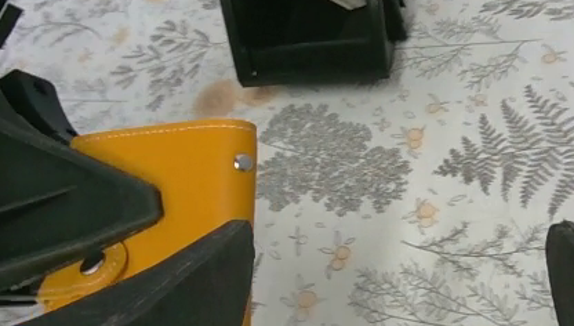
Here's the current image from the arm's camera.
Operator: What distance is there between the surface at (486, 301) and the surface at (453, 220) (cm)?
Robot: It comes to 5.7 centimeters.
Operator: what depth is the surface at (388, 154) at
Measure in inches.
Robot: Approximately 16.2 inches.
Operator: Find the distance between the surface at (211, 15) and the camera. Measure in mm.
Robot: The surface at (211, 15) sits about 570 millimeters away.
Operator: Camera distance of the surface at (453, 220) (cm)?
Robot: I'd say 36.5 centimeters.
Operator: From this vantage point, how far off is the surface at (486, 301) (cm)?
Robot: The depth is 33.0 centimeters.
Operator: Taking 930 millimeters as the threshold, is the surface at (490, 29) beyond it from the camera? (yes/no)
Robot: No.
